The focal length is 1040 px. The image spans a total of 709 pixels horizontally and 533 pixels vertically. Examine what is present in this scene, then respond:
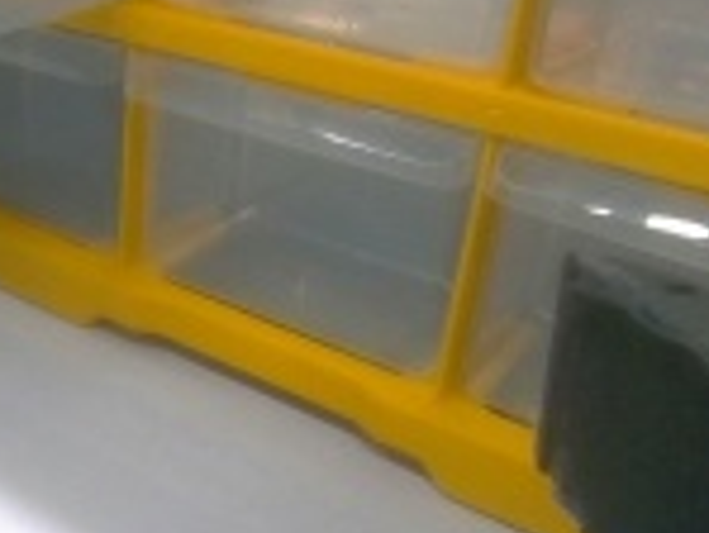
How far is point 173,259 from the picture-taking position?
35.9 cm

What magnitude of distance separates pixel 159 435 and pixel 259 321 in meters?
0.051

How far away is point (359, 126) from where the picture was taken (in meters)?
0.298

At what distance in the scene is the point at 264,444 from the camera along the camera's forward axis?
12.82 inches

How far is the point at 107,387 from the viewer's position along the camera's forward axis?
33.8cm

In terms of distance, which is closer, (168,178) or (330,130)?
(330,130)

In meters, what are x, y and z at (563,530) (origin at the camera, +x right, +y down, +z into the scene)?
(0.054, 0.071, 0.303)

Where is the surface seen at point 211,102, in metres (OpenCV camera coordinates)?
(-0.044, -0.050, 0.315)

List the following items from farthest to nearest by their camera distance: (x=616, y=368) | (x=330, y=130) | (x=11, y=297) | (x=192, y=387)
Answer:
(x=11, y=297) > (x=192, y=387) > (x=330, y=130) > (x=616, y=368)

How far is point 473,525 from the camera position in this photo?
309 millimetres

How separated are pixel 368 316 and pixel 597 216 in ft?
0.277

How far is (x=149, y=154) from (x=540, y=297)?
13.4 centimetres

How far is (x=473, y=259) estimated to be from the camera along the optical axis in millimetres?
300

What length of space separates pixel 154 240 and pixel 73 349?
0.048m

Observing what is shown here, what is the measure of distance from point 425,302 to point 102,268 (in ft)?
0.385

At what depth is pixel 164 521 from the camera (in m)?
0.286

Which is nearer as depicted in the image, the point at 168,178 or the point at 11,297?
the point at 168,178

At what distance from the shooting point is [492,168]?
28.3 cm

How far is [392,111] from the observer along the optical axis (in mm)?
292

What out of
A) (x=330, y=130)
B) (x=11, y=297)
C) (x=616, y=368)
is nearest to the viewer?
(x=616, y=368)

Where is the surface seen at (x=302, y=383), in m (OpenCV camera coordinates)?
(-0.017, 0.037, 0.334)

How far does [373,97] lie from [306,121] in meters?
0.022
